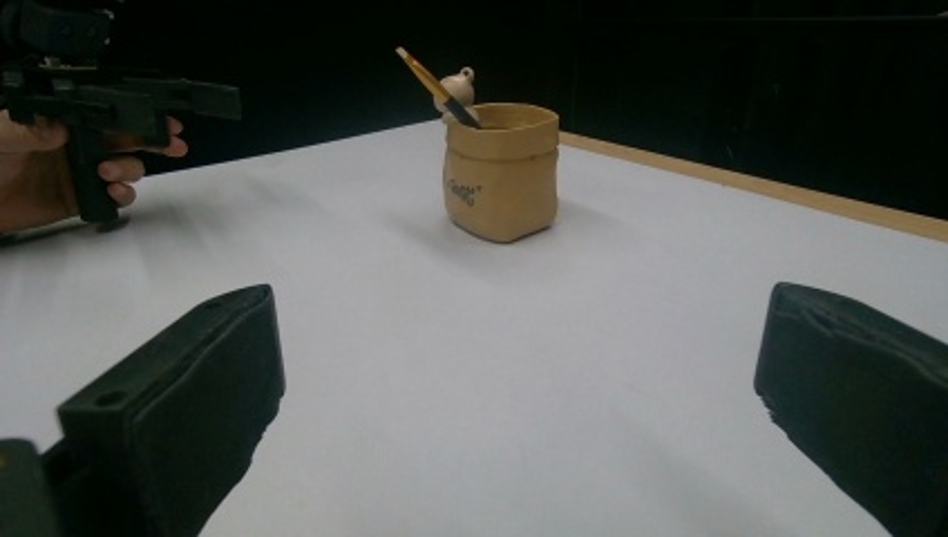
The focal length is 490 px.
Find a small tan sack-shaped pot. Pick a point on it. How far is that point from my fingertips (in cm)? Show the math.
Where the fingertips would meet: pixel (511, 296), depth ≈ 11.2 cm
Small tan sack-shaped pot: pixel (501, 155), depth ≈ 29.8 cm
Forward = object depth - fingertip depth = 29.8 - 11.2 = 18.6 cm
Right of the fingertips ≈ 0.9 cm
Down from the fingertips ≈ -7.5 cm
Straight-line distance = √(forward² + right² + down²) = √(18.6² + 0.9² + (-7.5)²) = 20.1 cm
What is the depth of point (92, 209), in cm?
36.1
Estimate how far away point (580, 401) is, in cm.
19.9
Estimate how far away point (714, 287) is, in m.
0.269
